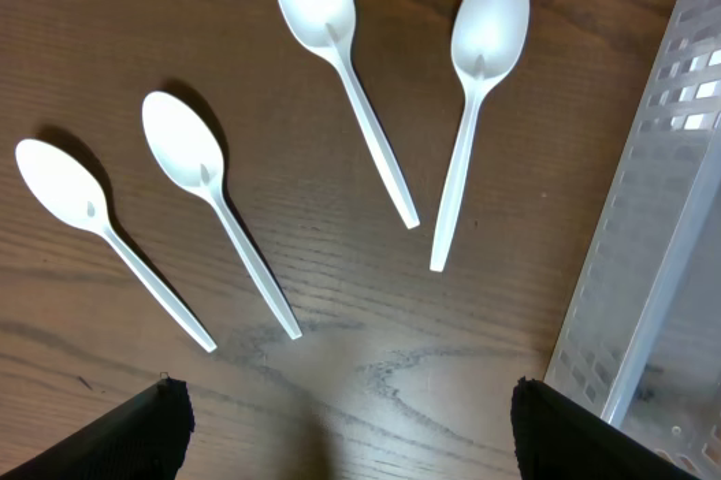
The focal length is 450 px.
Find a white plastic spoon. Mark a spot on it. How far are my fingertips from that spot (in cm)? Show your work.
Where the fingertips would meet: at (340, 404), depth ~ 9.5 cm
White plastic spoon: at (63, 185), depth ~ 26.6 cm
Forward = object depth - fingertip depth = 26.6 - 9.5 = 17.1 cm
Right of the fingertips ~ -16.9 cm
Down from the fingertips ~ -7.1 cm
Distance = sqrt(forward**2 + right**2 + down**2) = sqrt(17.1**2 + (-16.9)**2 + (-7.1)**2) = 25.1 cm
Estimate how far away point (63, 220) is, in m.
0.28
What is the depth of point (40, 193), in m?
0.27
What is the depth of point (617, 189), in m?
0.25
